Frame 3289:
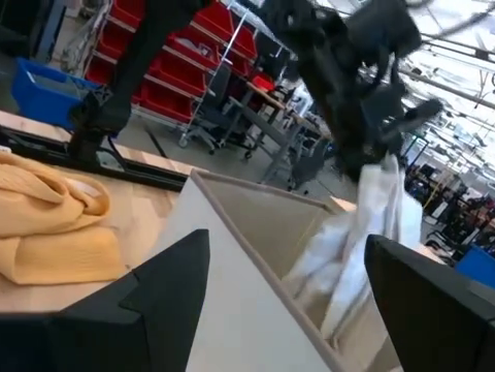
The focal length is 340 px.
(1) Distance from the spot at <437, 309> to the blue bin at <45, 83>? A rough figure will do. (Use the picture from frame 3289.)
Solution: 237 centimetres
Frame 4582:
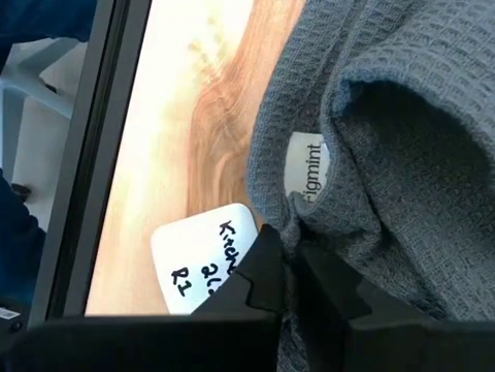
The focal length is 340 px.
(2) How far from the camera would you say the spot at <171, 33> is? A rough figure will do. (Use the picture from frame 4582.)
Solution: 10 centimetres
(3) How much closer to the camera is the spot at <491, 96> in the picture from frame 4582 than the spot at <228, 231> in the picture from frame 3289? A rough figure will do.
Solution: 26 centimetres
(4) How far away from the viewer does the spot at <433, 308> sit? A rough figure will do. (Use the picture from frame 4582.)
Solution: 9 centimetres
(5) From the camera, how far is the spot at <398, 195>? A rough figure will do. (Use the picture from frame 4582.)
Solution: 10 centimetres
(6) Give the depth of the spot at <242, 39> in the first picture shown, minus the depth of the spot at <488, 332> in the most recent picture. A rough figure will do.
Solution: 387 centimetres
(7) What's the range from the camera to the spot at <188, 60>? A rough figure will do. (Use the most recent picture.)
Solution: 10 centimetres
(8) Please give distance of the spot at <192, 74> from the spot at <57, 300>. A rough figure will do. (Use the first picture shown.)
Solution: 353 centimetres
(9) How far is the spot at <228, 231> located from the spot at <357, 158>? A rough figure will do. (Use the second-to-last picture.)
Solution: 17 centimetres
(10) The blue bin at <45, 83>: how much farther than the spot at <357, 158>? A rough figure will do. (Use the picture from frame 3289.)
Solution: 162 centimetres
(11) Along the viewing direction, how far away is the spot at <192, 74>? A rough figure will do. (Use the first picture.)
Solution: 364 centimetres
